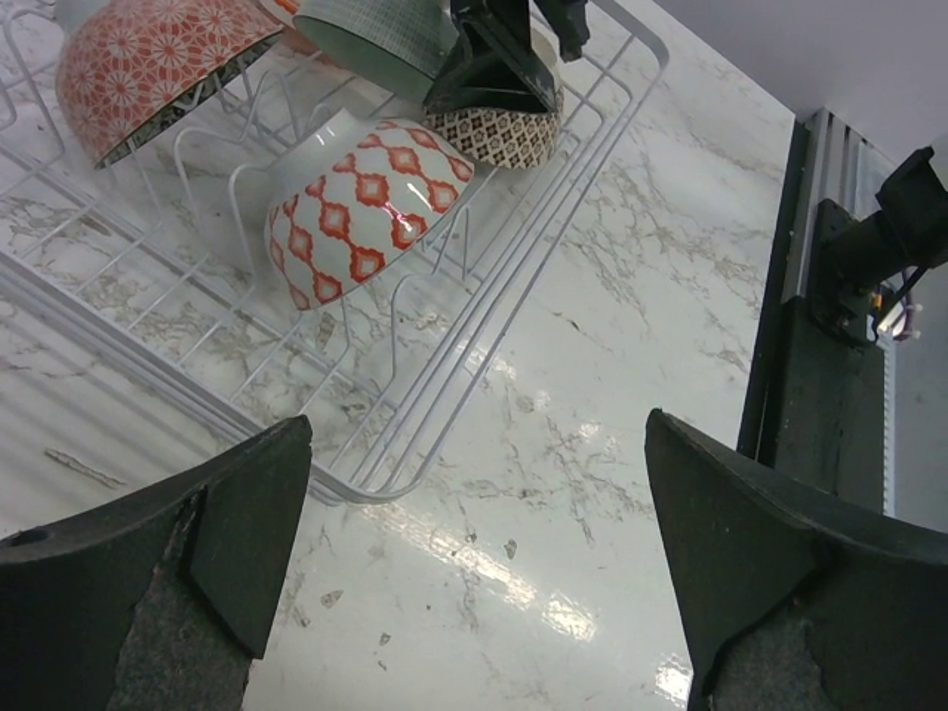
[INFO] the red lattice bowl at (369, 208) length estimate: 0.096 m
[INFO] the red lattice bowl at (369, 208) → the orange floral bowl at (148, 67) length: 0.109 m
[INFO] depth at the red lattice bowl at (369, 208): 0.245 m
